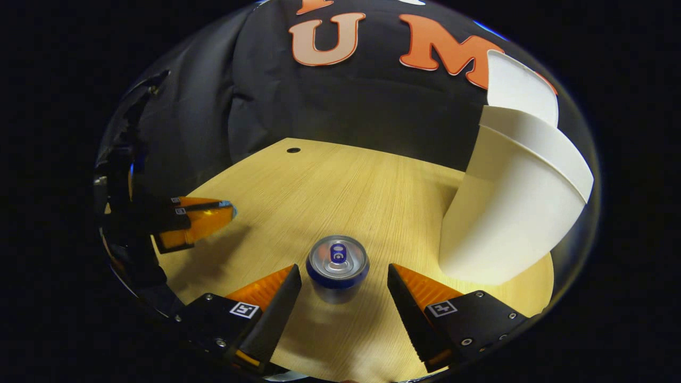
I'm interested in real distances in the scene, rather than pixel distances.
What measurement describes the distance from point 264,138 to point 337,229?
565 millimetres

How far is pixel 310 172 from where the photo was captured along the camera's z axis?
17.79 inches

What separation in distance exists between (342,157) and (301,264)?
16.21 inches

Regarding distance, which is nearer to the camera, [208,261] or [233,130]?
[208,261]

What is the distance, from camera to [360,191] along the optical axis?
397 millimetres

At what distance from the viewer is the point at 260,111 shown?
531 millimetres

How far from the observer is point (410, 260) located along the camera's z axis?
0.811ft

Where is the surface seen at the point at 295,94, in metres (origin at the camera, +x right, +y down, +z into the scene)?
(-0.181, -0.437, 0.523)

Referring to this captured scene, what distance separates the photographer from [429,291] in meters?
0.088

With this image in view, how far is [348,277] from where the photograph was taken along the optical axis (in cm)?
12.6

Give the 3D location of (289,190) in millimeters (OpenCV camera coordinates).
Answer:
(-123, -15, 383)

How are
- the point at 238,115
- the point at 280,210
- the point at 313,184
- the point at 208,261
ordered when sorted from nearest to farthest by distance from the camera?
the point at 208,261
the point at 280,210
the point at 313,184
the point at 238,115

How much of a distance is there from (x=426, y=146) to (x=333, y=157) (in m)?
0.323

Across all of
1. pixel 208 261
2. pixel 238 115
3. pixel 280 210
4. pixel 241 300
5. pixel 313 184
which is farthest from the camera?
pixel 238 115

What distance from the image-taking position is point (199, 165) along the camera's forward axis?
57.6 centimetres

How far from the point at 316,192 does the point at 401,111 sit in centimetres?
39.6

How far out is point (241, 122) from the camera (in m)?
0.532

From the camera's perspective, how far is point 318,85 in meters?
0.495

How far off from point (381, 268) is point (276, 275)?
17.0cm

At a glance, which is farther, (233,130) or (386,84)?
(233,130)

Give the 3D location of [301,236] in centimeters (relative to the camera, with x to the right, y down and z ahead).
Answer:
(-6.9, 7.9, 27.8)
